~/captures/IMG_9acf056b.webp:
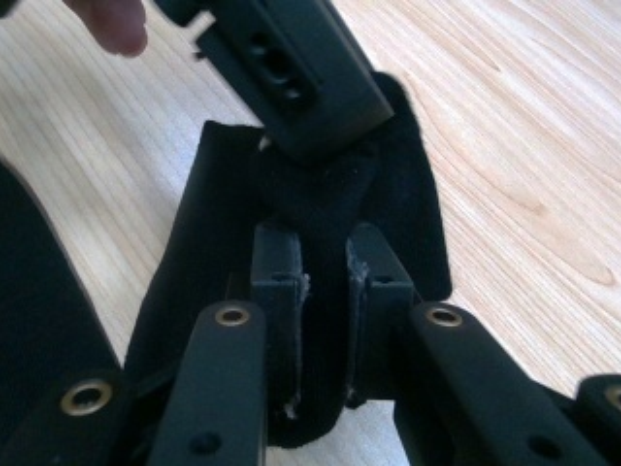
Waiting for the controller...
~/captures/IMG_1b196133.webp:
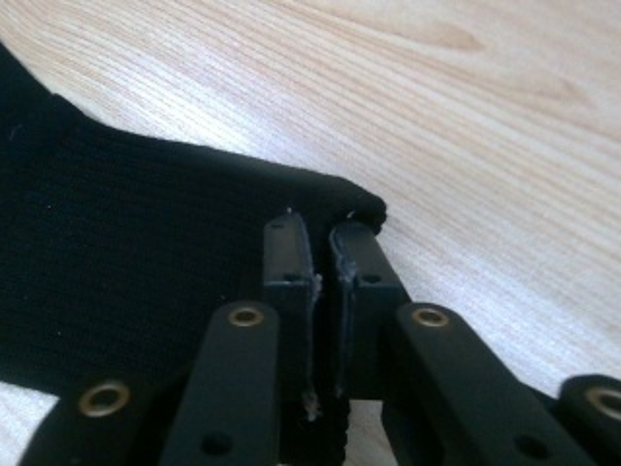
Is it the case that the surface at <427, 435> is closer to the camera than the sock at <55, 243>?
yes

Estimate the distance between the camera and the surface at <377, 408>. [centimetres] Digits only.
8.8

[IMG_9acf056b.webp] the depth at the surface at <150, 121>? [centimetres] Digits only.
17.6

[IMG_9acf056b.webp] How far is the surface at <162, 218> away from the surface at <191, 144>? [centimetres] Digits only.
3.7

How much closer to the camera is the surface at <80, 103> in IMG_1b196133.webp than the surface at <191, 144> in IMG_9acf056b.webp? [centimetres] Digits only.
4.8

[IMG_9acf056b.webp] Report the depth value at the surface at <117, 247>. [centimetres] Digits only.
14.7

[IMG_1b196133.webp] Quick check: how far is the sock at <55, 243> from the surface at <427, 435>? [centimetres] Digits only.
8.5

